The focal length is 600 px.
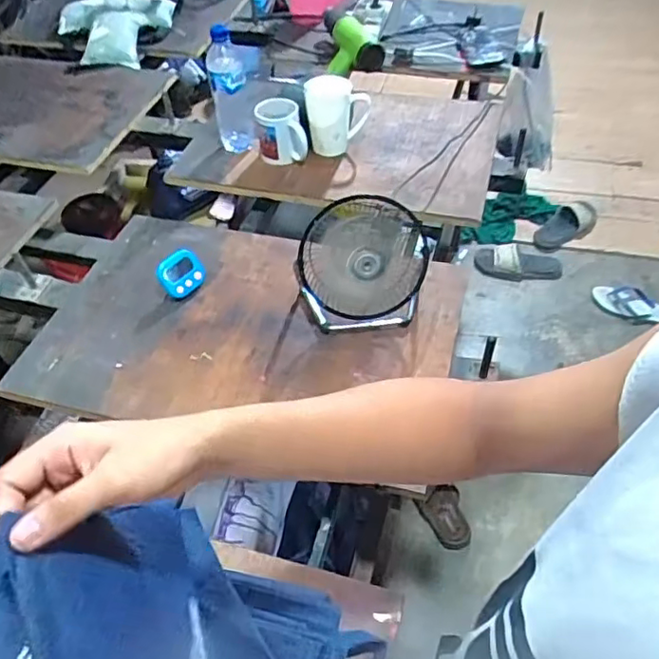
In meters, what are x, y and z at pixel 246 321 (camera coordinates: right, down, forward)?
(-0.127, -0.012, 0.916)

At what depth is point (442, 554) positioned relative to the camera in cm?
156.7

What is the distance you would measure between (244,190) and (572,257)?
168.1 centimetres

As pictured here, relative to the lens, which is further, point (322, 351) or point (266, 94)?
point (266, 94)

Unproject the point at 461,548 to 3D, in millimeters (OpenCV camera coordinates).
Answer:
(347, 574, 1566)

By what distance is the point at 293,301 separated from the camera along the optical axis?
0.94m

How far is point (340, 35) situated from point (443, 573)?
55.65 inches

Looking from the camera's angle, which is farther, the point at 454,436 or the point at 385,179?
the point at 385,179

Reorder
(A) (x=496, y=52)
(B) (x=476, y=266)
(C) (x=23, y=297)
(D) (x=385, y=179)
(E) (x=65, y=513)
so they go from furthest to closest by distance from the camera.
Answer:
(B) (x=476, y=266) > (A) (x=496, y=52) > (D) (x=385, y=179) > (C) (x=23, y=297) > (E) (x=65, y=513)

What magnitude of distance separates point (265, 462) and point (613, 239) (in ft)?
7.88

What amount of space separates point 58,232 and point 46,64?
2.221 ft

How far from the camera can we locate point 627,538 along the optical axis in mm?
281

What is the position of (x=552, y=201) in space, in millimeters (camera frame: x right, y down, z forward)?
(962, -552, 2581)

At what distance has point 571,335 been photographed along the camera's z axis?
2.12m

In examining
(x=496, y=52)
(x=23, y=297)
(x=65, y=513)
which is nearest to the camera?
(x=65, y=513)

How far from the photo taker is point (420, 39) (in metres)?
1.61

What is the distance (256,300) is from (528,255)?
1.71 meters

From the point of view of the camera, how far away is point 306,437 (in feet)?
1.43

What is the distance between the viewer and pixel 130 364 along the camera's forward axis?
85.8 centimetres

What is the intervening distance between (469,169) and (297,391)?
2.079 feet

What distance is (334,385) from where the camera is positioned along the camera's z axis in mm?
832

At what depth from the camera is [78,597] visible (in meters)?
0.60

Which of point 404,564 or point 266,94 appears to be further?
point 404,564
